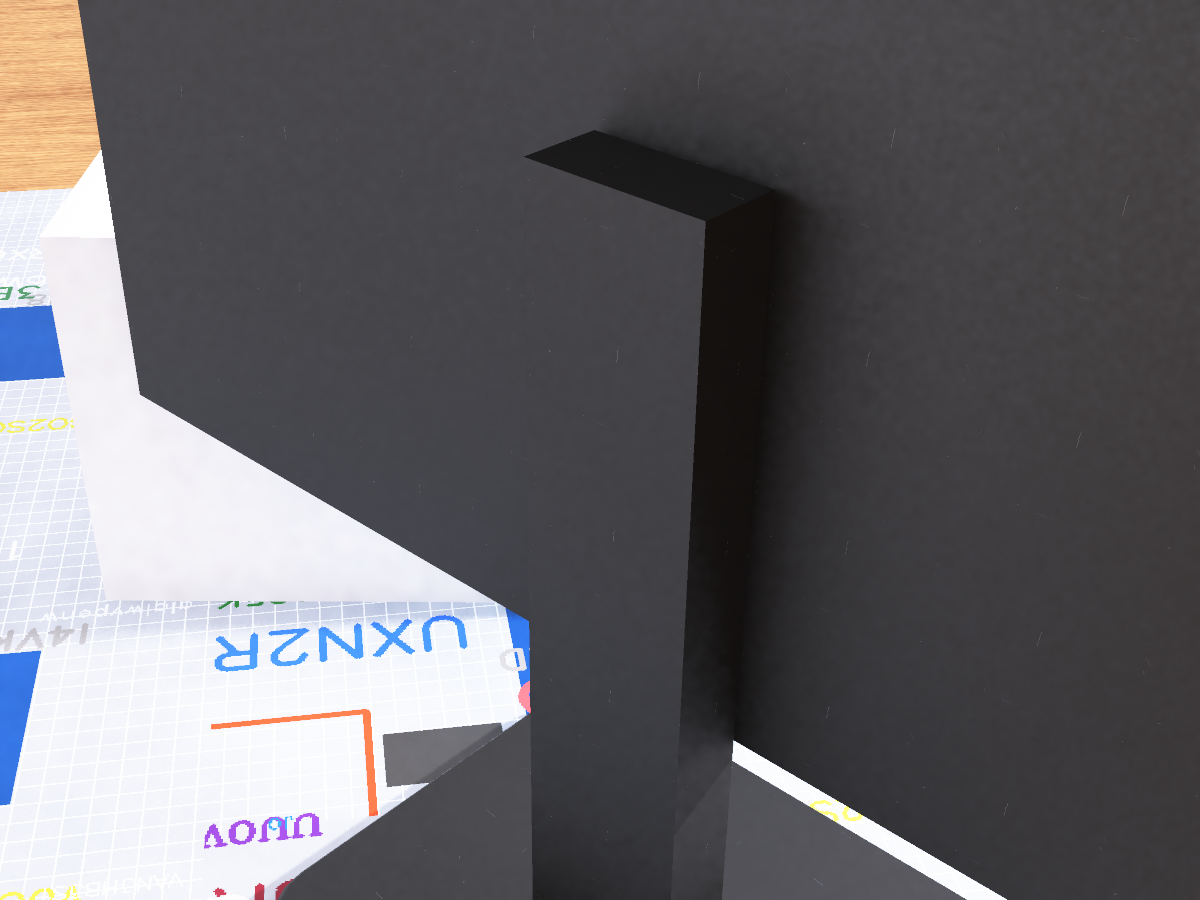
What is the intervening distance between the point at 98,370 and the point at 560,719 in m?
0.277

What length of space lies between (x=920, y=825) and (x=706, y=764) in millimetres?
61

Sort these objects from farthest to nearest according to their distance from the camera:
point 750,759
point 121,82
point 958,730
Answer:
point 750,759 > point 121,82 > point 958,730

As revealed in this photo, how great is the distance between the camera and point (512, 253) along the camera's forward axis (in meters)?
0.432

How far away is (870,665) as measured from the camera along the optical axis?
1.314 feet

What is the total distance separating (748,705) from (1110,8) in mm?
216

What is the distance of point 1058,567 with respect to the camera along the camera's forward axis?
349 mm

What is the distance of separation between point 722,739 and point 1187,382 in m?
0.179

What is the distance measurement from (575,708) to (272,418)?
0.170 m

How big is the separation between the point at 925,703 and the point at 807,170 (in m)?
0.135

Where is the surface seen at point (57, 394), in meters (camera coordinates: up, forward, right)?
(0.029, 0.840, -0.286)

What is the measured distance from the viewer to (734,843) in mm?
557

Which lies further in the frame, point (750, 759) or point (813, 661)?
point (750, 759)

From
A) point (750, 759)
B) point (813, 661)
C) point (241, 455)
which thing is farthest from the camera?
point (241, 455)

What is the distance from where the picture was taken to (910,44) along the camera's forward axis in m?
0.324

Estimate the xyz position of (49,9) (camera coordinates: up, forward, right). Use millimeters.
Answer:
(1281, 4639, -1601)

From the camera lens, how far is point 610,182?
36.3cm

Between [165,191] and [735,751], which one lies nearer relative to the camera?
[165,191]

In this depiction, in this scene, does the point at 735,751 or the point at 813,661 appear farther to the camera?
the point at 735,751

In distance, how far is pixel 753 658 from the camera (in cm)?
42.9

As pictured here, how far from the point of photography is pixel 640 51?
374 mm

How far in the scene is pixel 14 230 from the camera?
3.345 feet

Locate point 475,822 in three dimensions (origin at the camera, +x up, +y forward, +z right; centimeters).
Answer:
(-13.2, 56.4, -4.4)
